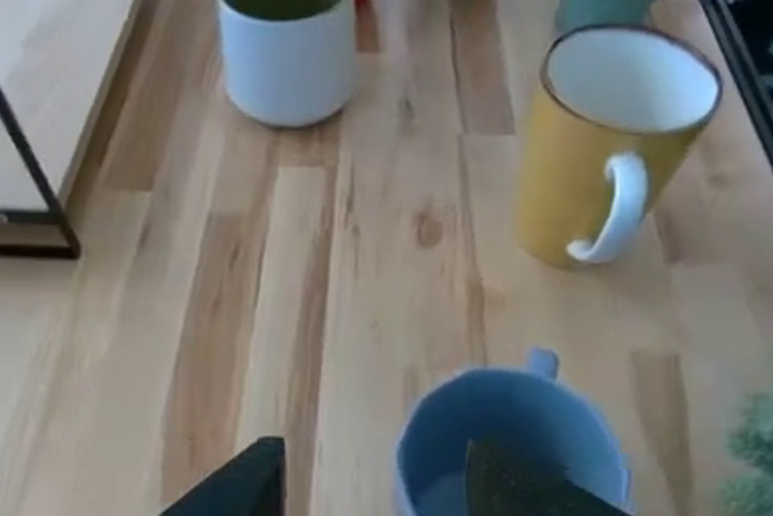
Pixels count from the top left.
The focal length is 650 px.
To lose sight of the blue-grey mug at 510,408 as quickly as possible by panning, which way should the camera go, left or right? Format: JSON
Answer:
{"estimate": "left"}
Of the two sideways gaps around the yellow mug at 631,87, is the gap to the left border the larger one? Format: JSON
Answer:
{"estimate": "yes"}
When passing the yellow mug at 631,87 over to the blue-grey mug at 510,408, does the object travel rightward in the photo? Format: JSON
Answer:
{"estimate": "no"}
